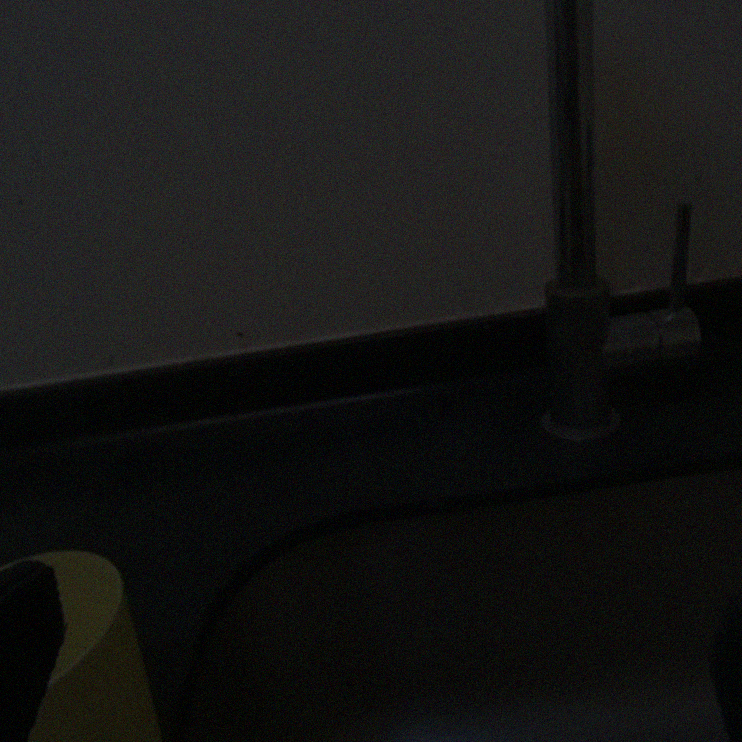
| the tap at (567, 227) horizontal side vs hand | right |
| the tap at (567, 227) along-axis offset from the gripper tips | 30.9cm |
